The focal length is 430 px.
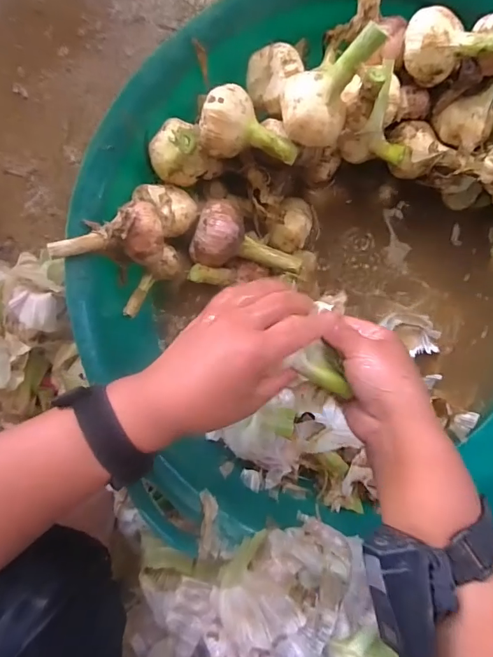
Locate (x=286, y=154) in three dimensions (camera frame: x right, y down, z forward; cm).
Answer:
(3.6, -15.8, 39.1)

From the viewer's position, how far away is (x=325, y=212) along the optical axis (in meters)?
0.498

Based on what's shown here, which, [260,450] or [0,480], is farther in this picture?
[260,450]

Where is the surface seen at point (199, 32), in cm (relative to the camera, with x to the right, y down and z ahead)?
(-4.1, -25.5, 37.2)

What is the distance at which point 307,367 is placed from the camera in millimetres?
333

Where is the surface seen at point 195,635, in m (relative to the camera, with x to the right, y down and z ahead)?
(-0.038, 0.232, 0.326)

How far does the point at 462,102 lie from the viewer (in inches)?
15.91

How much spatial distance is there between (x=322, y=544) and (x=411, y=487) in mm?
148

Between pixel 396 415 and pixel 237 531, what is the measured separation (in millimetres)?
189

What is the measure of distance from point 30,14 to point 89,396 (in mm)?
530

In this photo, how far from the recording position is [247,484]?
1.452ft

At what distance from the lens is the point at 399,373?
301 mm

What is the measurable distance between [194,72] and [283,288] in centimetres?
23.1

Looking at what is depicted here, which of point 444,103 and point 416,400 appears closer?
point 416,400

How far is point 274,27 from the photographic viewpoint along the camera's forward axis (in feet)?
1.293

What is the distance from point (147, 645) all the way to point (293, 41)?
0.573 meters

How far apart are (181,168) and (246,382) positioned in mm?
232

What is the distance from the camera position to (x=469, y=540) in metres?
0.273

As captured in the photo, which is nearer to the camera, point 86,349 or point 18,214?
point 86,349

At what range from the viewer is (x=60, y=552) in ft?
0.931

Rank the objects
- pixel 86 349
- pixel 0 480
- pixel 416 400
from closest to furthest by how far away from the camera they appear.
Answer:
pixel 0 480, pixel 416 400, pixel 86 349

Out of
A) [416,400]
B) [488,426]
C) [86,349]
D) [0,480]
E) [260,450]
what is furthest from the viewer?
[488,426]

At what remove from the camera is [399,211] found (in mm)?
517
